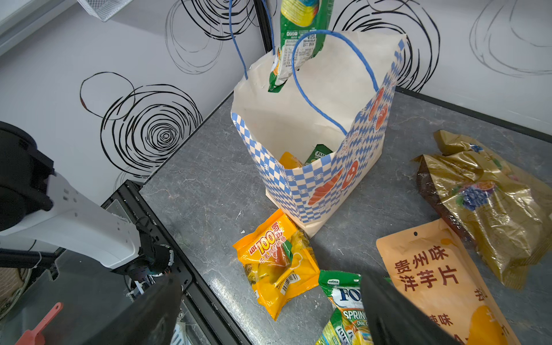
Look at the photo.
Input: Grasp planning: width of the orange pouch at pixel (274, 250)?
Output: Somewhere near 13.7 centimetres.
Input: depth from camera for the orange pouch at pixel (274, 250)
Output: 38.8 centimetres from the camera.
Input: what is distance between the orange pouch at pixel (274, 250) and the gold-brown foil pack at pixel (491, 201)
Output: Straight line: 40.4 centimetres.
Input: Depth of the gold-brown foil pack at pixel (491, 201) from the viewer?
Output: That's 34.8 centimetres.
